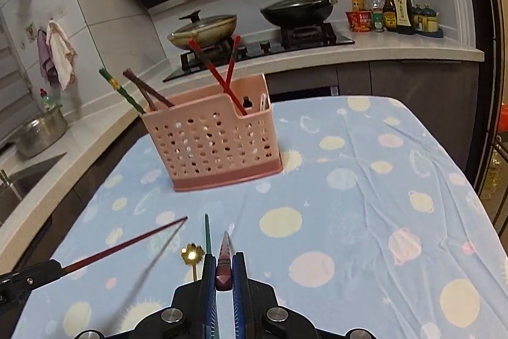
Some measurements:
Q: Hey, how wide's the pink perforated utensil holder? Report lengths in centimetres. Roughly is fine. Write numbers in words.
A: eighteen centimetres
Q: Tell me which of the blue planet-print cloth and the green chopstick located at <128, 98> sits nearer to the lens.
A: the blue planet-print cloth
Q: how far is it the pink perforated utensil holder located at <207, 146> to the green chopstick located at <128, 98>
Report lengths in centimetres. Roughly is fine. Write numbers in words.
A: fourteen centimetres
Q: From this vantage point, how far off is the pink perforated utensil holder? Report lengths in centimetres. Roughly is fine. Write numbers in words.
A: thirty-nine centimetres
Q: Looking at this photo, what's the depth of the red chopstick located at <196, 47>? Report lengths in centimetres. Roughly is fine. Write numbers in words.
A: twenty-nine centimetres
